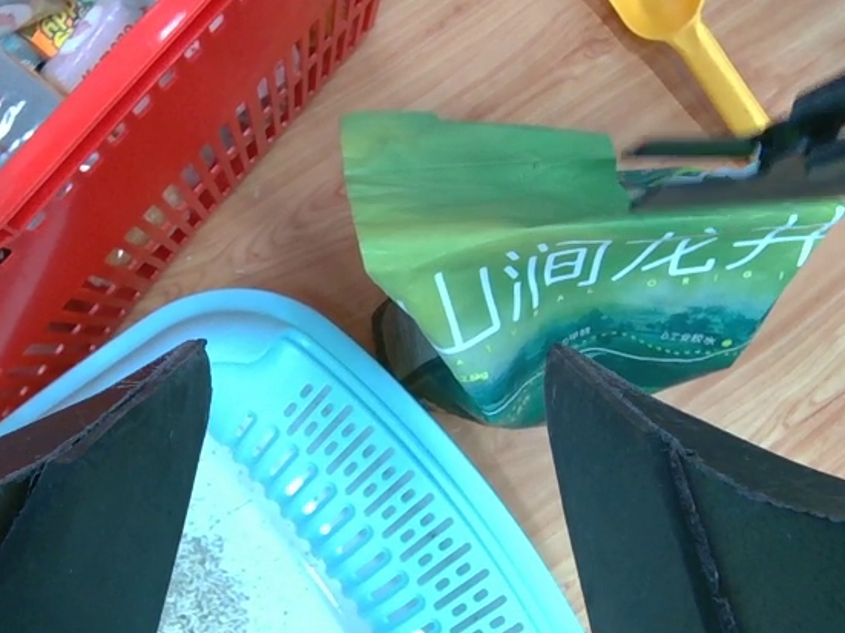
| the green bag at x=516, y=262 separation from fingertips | 129 mm |
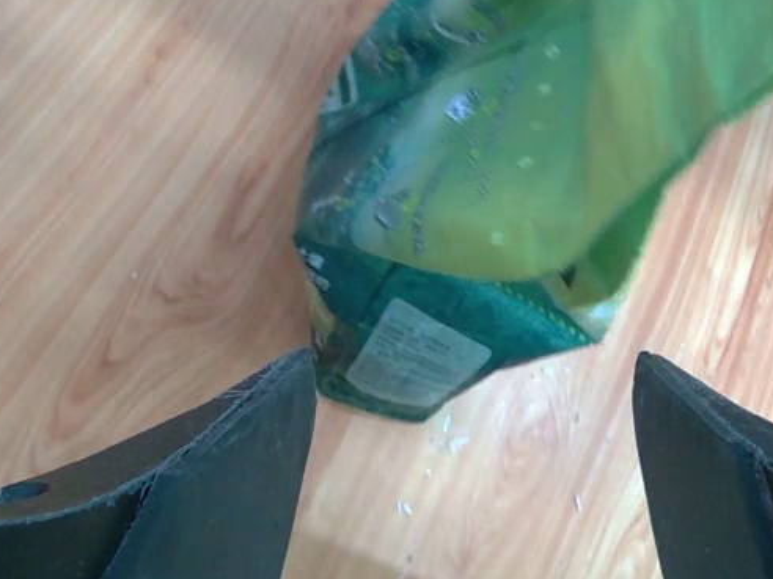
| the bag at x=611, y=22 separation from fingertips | 78 mm |
